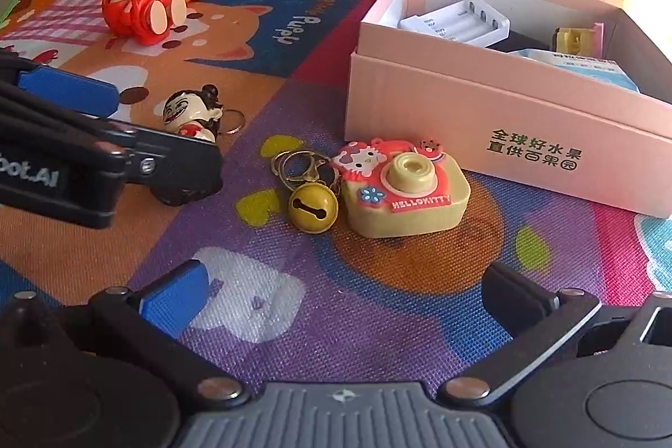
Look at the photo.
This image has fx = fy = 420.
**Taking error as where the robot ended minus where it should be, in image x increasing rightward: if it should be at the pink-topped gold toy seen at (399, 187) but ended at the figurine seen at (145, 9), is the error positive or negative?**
Negative.

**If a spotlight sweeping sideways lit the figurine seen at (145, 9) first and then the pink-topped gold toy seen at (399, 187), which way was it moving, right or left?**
Right.

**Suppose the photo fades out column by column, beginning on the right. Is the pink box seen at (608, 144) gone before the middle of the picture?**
Yes.

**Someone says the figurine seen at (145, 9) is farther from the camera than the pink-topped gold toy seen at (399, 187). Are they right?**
Yes.

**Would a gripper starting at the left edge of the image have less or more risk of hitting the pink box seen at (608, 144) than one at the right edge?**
Less.

